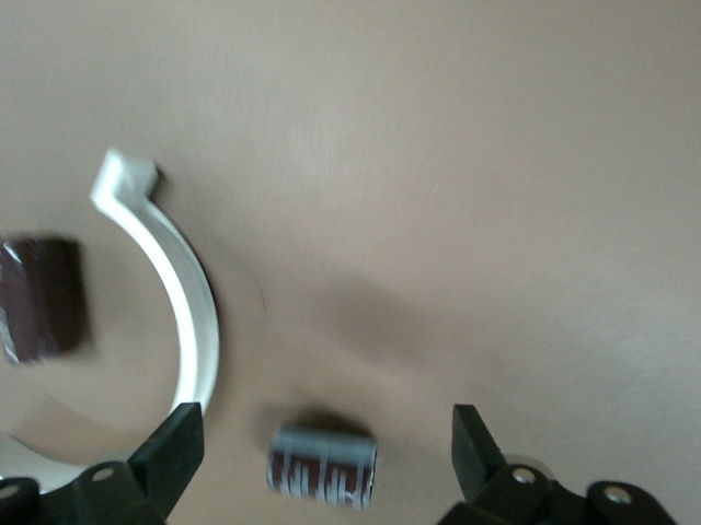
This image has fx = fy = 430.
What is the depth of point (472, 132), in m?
0.189
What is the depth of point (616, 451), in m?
0.193
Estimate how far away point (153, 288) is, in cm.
21.7
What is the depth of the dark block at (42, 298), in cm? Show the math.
True size: about 5.9 cm
Opposite edges: (42, 237), (42, 359)
Size in the image = 359 - 237 = 122 px
Distance from the camera = focal length * true size / size in the image = 430 * 5.9 / 122 = 20.8 cm
